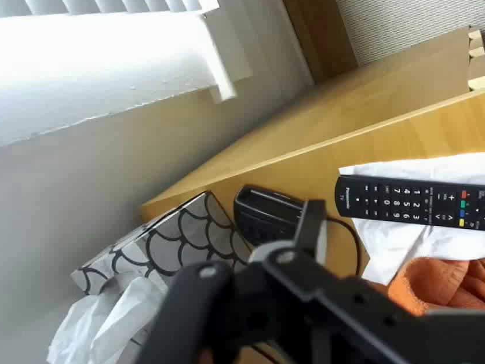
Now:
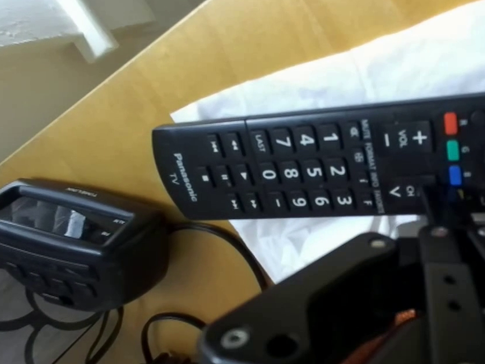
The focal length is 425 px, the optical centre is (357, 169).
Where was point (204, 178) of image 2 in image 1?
[357, 199]
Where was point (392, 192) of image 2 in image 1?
[436, 216]
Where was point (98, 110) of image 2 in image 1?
[302, 160]
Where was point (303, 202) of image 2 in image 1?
[398, 215]
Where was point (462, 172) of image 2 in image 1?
[465, 212]
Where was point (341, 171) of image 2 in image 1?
[418, 205]
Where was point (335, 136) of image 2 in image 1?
[419, 191]
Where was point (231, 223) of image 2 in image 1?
[353, 220]
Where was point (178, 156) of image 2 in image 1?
[347, 188]
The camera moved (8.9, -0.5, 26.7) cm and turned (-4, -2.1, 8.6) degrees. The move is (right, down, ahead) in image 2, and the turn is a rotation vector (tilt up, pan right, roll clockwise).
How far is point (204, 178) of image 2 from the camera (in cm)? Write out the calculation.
In image 1: (357, 199)
Lens distortion: small
With the camera's turn undone = (357, 199) rotated by (4, 2.1, -8.6) degrees = (375, 168)
Disparity in x = 375 - 204 = 171 px
Pixels from centre = 375 - 357 = 18 px
Depth = (focal length · move right - pixels from centre · move ahead) / disparity = (425 · 8.9 - 18 · 26.7) / 171 = (3782.5 - 480.6) / 171 = 3301.9 / 171 = 19.3 cm
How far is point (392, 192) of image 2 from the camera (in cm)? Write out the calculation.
In image 1: (436, 216)
Lens distortion: small
With the camera's turn undone = (436, 216) rotated by (4, 2.1, -8.6) degrees = (456, 173)
Disparity in x = 456 - 392 = 64 px
Pixels from centre = 456 - 357 = 99 px
Depth = (focal length · move right - pixels from centre · move ahead) / disparity = (425 · 8.9 - 99 · 26.7) / 64 = (3782.5 - 2643.3) / 64 = 1139.2 / 64 = 17.8 cm
